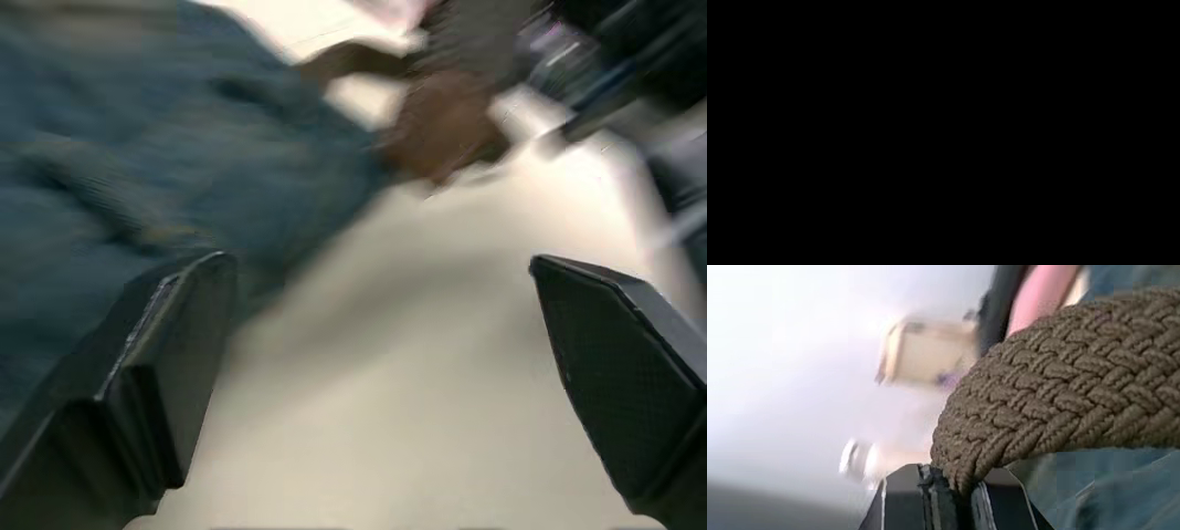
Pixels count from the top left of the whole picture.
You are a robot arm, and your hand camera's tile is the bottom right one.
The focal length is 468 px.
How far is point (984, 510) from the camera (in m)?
0.070
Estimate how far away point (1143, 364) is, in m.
0.067
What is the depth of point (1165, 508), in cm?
24.3
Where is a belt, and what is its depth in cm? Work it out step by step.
Position in the image: (1136, 366)
Endpoints: (1110, 298), (1125, 446)
Size in the image = √((1125 - 1110)² + (446 - 298)²) = 149 px
Actual size ≈ 2.3 cm
Depth = focal length · actual size / size in the image = 468 · 2.3 / 149 = 7.2 cm
